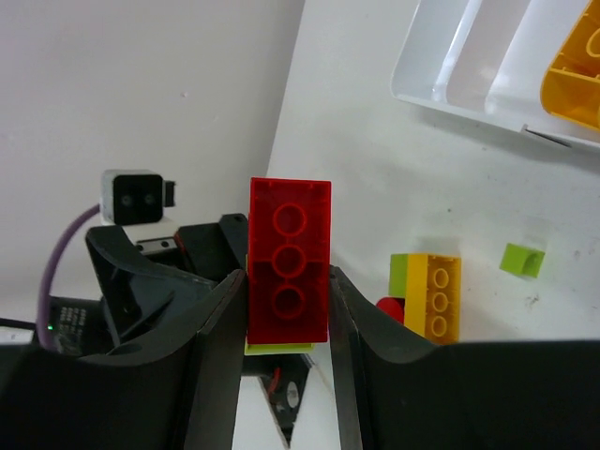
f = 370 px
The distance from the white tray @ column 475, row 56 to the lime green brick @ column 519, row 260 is 0.130 m.
